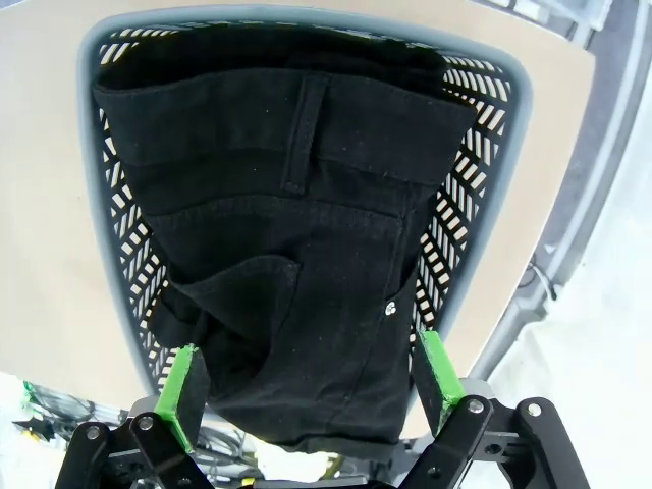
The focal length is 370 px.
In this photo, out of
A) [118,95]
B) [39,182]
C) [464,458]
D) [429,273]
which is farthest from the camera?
[39,182]

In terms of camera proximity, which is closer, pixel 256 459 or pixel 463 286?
pixel 463 286

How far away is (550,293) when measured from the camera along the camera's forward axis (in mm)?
1475

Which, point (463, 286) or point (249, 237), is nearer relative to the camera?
point (249, 237)

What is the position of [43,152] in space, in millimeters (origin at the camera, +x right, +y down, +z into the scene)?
(-276, -99, 280)

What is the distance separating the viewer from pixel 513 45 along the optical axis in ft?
0.79

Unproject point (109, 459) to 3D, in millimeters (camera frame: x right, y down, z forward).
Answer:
(-59, 57, 79)

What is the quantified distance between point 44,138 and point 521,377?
1.94 m

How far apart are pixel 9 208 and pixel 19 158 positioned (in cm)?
7.2

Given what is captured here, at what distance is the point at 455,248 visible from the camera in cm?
22.2

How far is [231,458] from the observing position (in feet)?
2.70

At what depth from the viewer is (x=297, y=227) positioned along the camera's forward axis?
0.599 ft

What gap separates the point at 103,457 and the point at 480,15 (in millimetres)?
338

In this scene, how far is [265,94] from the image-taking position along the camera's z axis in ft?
0.49

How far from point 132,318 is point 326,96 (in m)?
0.19

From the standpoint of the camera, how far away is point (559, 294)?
56.22 inches

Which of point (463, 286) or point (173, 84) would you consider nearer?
point (173, 84)

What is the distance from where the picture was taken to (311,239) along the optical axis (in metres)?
0.18

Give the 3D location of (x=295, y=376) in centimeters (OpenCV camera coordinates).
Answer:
(-1.7, 7.4, 21.4)

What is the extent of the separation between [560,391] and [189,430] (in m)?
1.71

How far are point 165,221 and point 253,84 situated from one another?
0.08 m

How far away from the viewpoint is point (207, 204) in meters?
0.18

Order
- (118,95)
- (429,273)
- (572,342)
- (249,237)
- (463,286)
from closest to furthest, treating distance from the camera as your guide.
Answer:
(118,95)
(249,237)
(463,286)
(429,273)
(572,342)
